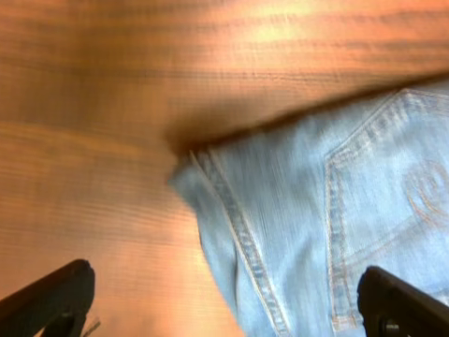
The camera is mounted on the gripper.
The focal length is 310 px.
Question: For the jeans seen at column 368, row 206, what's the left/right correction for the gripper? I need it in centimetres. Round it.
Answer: The lateral move that lines the hand up with the jeans seen at column 368, row 206 is 11 cm right.

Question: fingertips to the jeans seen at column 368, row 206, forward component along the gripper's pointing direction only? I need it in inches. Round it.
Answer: Moving straight along its axis, the tool tip reaches the level of the jeans seen at column 368, row 206 after 5 in.

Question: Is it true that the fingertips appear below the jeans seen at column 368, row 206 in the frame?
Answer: Yes.

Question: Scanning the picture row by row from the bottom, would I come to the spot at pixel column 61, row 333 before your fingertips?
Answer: Yes.

